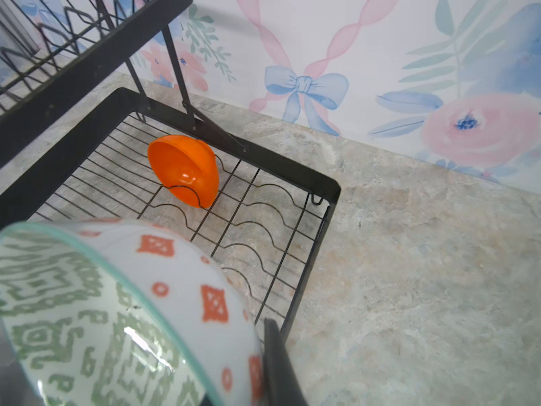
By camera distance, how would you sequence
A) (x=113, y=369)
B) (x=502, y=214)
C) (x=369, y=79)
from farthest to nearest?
(x=502, y=214)
(x=369, y=79)
(x=113, y=369)

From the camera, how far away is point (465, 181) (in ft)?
1.387

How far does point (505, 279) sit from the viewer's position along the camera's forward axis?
0.354 meters

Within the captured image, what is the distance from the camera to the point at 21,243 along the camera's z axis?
76mm

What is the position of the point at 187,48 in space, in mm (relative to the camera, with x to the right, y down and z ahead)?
(-155, -267, 408)

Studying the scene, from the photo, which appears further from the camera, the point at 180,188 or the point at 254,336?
the point at 180,188

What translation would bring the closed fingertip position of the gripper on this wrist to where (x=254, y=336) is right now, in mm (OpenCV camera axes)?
(3, -11, -22)

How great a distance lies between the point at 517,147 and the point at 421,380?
0.347 m

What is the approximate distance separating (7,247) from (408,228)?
17.14 inches

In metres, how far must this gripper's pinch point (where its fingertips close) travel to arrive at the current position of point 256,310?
0.231

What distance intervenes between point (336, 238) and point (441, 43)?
269 mm

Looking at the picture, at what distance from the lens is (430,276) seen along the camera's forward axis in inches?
13.69

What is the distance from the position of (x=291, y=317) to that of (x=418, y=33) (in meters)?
0.359

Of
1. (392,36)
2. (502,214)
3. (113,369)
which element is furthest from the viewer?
(502,214)

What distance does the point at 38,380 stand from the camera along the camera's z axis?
0.095m

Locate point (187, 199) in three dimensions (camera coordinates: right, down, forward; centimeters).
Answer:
(-13.3, -0.4, 35.0)

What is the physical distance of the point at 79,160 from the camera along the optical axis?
1.165ft

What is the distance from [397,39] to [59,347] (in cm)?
42.9

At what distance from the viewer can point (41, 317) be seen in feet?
0.313

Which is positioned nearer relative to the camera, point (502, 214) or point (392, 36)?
point (392, 36)

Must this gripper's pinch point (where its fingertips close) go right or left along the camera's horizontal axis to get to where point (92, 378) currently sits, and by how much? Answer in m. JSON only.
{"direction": "left", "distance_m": 0.082}

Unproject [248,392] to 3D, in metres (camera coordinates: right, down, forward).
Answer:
(-0.006, 0.047, 0.060)

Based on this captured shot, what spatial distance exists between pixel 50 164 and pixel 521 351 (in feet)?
2.265

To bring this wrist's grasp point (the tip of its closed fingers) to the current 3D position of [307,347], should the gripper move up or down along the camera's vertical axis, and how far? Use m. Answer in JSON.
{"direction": "down", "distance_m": 0.124}

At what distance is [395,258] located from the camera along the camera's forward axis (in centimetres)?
35.5

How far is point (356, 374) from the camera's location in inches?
11.37

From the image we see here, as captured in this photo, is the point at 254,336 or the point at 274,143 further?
the point at 274,143
